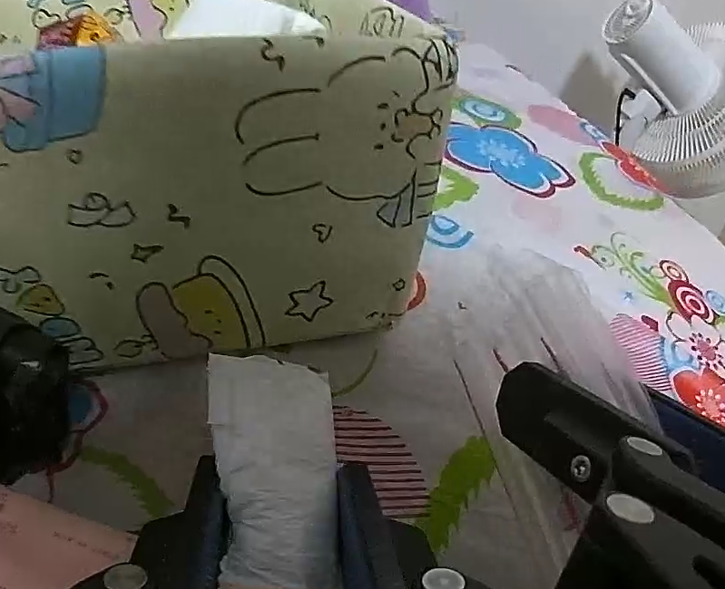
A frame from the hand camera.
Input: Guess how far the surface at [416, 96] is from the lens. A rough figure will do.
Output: The camera is separated from the surface at [416, 96] by 0.12 m.
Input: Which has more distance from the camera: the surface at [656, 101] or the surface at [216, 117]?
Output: Seen from the camera, of the surface at [216, 117] and the surface at [656, 101] the further one is the surface at [656, 101].
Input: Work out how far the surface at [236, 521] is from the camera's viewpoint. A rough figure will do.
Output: The range from the camera to the surface at [236, 521] is 0.10 m.
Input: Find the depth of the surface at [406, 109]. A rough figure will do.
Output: The surface at [406, 109] is at a depth of 0.13 m.
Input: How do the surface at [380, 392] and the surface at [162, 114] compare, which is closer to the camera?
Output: Between the surface at [380, 392] and the surface at [162, 114], the one more in the foreground is the surface at [162, 114].
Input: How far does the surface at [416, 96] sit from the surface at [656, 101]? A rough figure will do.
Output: The real-world distance between the surface at [656, 101] and the surface at [416, 96] is approximately 0.69 m.
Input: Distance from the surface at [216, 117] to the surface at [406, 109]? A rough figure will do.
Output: The direct distance between the surface at [406, 109] and the surface at [216, 117] works out to 0.04 m.
